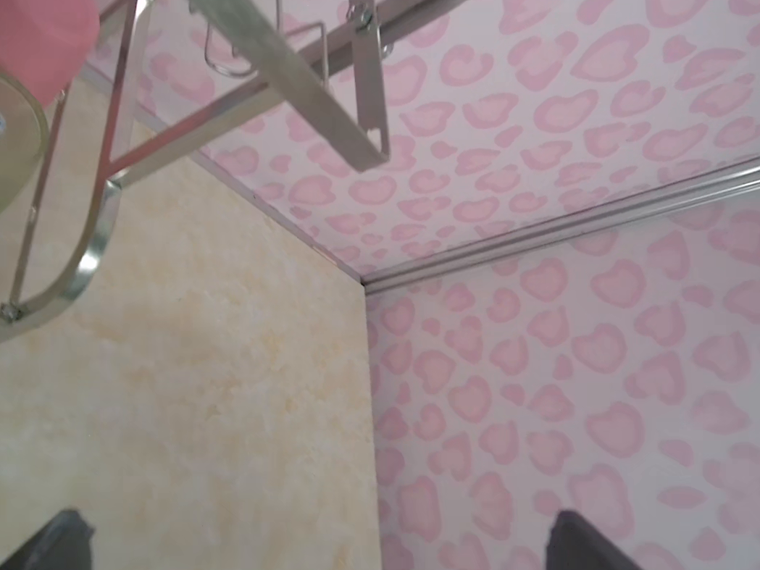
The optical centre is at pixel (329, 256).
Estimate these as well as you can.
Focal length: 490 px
Prompt: Could you work out the 3D offset from the gripper's fingertips to the pink cup? Three numbers please, in mm, along the camera axes: x right, y down, z forward.
Response: [-162, -174, 173]

